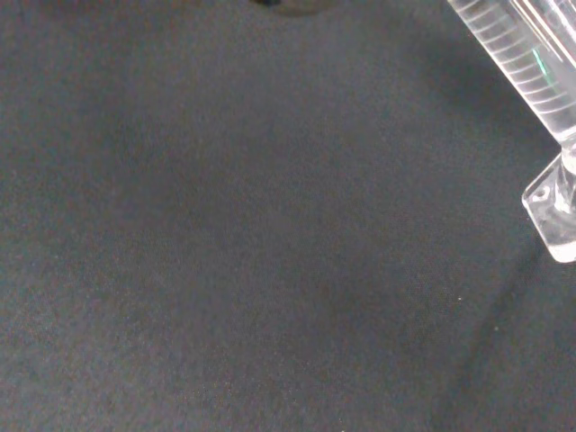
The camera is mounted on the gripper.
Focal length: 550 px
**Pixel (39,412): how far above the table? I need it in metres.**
0.000 m

